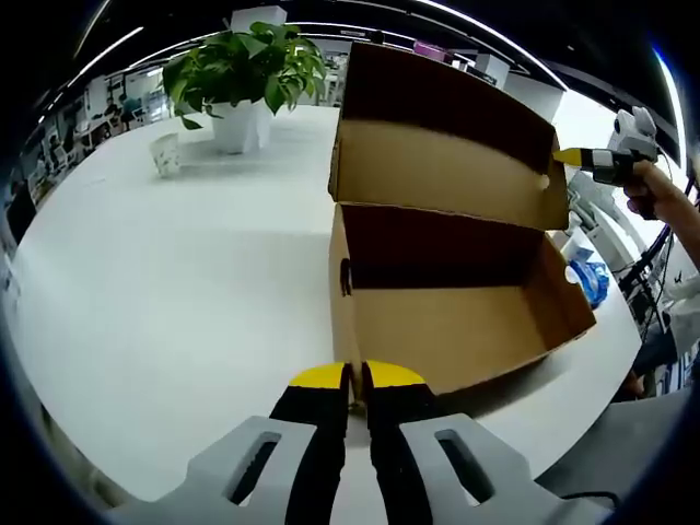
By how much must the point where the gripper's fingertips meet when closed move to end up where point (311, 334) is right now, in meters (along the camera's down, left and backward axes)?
(0.018, 0.042, -0.081)

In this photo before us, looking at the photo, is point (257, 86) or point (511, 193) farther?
point (257, 86)

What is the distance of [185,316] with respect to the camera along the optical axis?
0.184 metres

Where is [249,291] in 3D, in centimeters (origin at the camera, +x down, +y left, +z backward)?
(3.2, 11.3, -22.1)

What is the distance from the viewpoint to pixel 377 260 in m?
0.232

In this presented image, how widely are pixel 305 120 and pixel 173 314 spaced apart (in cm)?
69.2

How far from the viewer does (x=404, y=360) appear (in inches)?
7.52

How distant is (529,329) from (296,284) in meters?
0.296

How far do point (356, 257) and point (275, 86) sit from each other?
319 mm

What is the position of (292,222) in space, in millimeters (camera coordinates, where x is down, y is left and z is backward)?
(-52, 89, -303)

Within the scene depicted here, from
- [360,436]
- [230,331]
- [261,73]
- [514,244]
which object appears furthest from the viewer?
[261,73]

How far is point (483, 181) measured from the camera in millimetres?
239

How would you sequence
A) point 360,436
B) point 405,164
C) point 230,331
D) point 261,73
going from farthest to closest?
point 261,73, point 405,164, point 230,331, point 360,436

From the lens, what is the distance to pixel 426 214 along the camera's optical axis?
20.7 centimetres

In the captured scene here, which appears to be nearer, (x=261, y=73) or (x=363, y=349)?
(x=363, y=349)

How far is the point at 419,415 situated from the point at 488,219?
0.217 meters

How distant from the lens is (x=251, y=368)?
0.563 feet

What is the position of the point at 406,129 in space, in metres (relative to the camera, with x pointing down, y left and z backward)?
(-0.138, -0.050, -0.212)

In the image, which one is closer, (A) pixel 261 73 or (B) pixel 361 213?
(B) pixel 361 213

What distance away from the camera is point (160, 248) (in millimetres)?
229

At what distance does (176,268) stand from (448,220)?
0.314 metres

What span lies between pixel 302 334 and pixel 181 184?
0.380m

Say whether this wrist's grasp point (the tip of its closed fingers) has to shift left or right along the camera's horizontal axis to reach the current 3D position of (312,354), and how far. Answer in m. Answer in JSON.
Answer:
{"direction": "left", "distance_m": 0.039}

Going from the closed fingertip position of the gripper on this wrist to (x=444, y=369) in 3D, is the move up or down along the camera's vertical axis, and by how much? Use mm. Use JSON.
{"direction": "down", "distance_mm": 51}

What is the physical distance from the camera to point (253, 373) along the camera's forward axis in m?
0.169

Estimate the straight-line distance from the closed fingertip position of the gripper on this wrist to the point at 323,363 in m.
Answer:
0.081

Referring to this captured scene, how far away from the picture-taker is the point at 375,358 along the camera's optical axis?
19.0cm
